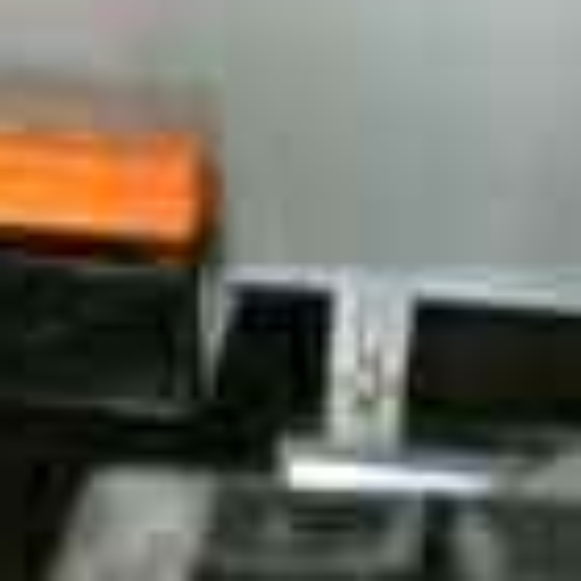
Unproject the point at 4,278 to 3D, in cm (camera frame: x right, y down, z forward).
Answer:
(-5.2, -0.2, 23.4)

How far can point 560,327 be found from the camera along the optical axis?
37.6cm

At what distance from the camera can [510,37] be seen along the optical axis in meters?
0.22

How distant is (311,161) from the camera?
237mm

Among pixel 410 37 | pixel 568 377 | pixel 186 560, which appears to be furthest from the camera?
pixel 568 377

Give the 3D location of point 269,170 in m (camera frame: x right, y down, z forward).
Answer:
(-0.004, -0.022, 0.238)

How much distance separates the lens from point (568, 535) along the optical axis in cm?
6.5

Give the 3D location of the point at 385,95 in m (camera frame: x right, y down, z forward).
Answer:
(0.017, -0.035, 0.230)

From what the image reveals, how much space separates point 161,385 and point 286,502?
17.3 centimetres

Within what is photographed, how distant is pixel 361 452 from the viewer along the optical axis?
0.39 meters

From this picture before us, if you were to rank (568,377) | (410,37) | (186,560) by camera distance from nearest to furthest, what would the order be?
(186,560), (410,37), (568,377)

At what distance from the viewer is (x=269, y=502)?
0.07 m

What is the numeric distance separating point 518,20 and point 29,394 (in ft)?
0.37

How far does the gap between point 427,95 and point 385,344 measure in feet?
0.55

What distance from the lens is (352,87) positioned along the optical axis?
230mm

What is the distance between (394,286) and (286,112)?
4.0cm

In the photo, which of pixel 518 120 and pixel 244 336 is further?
pixel 244 336

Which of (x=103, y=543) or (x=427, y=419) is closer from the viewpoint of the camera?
(x=103, y=543)

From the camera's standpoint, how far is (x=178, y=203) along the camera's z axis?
22.7 centimetres

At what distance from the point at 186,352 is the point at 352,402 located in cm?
16.9

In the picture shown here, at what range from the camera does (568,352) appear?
378mm

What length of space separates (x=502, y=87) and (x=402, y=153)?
0.02 meters

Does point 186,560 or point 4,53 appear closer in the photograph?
point 186,560
